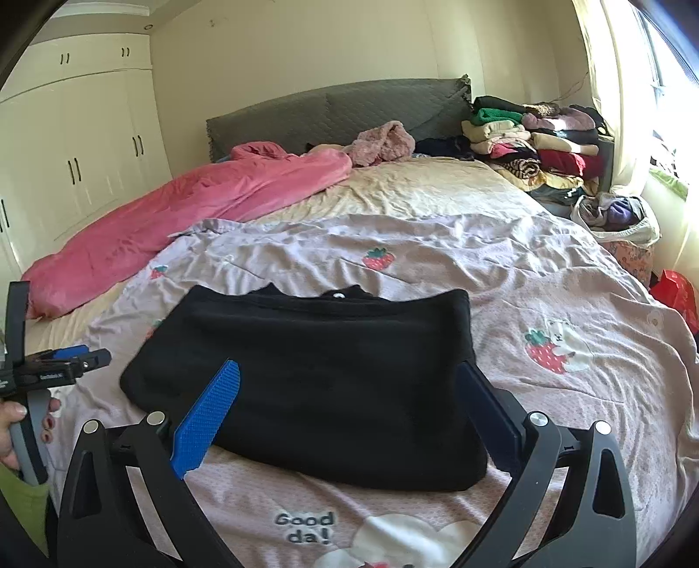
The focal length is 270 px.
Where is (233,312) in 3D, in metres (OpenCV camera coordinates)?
(-0.161, 0.036, 0.352)

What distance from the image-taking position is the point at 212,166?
1014 mm

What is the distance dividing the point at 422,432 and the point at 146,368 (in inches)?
13.29

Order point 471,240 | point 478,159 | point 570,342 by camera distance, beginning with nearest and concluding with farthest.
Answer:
point 570,342 → point 471,240 → point 478,159

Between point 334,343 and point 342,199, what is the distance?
0.702 meters

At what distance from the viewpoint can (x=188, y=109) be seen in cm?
187.2

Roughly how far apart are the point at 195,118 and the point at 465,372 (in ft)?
9.586

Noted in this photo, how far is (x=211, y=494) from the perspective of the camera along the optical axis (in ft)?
0.511

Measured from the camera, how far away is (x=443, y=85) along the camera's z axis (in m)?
1.487

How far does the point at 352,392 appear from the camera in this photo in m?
0.228

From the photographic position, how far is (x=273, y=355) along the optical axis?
278 millimetres

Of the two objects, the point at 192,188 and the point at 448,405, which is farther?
the point at 192,188

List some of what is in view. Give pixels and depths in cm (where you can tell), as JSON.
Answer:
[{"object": "bed", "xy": [437, 188], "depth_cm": 88.4}, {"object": "folded black garment", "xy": [315, 380], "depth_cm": 24.4}, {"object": "lilac strawberry-print sheet", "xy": [546, 271]}]

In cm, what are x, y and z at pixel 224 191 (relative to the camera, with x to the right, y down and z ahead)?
(-43.5, -33.7, 83.7)

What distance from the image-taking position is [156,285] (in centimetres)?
51.0

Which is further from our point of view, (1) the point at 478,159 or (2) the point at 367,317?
(1) the point at 478,159

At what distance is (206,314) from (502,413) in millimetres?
372

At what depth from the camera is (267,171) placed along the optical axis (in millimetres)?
960
